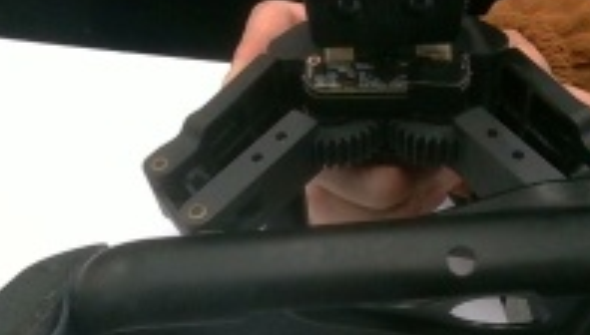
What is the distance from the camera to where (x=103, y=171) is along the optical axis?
37.8cm

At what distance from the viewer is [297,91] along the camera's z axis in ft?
0.65

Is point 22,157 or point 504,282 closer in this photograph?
point 504,282

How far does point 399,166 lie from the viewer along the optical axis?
19.5cm

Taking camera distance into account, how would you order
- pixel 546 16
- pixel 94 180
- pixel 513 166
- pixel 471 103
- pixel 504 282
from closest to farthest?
pixel 504 282, pixel 513 166, pixel 471 103, pixel 546 16, pixel 94 180

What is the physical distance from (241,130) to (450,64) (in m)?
0.06

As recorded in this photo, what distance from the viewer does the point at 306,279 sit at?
0.07 meters

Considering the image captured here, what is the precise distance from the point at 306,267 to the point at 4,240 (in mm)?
280

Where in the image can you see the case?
(393,330)

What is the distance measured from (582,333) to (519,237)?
2.4cm

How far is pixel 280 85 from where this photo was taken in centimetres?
19.8

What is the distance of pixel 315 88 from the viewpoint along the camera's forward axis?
18.8cm

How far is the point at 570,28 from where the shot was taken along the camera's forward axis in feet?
0.91

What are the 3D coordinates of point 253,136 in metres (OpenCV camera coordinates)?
(-0.012, -0.009, 0.195)

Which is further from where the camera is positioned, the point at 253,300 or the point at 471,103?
the point at 471,103

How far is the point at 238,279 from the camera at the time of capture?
0.248 feet

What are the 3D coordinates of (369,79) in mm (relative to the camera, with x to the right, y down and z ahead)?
(21, -25, 188)

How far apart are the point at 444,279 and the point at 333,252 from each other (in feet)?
0.04
